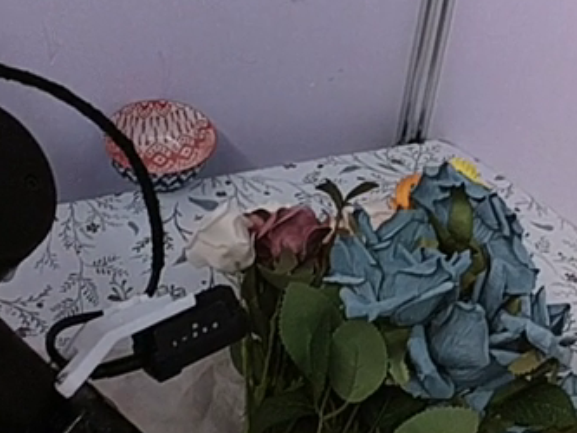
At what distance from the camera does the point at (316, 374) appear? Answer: About 28.9 cm.
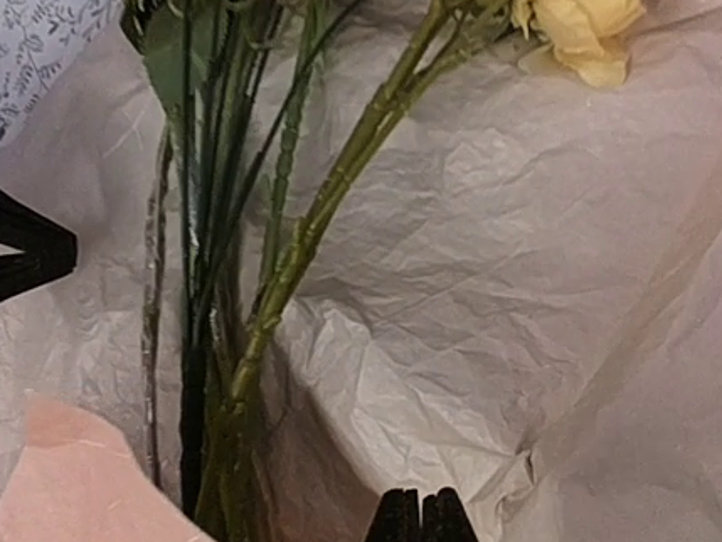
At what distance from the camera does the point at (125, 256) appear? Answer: About 24.7 cm.
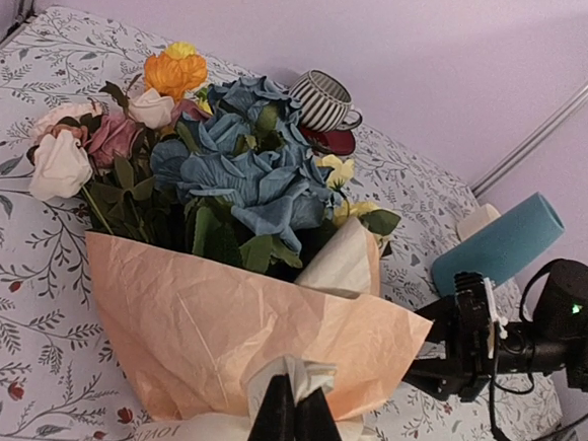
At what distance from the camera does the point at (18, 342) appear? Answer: About 18.2 cm.
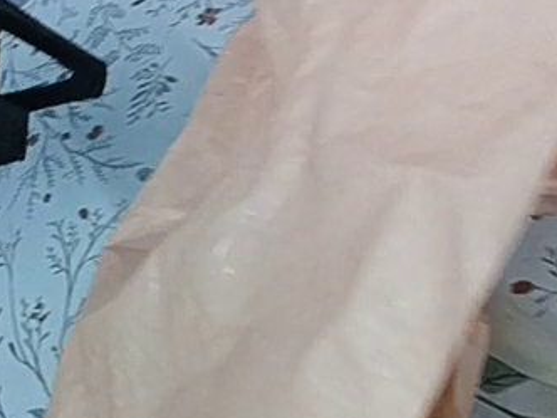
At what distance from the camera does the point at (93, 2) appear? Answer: About 42.8 cm.
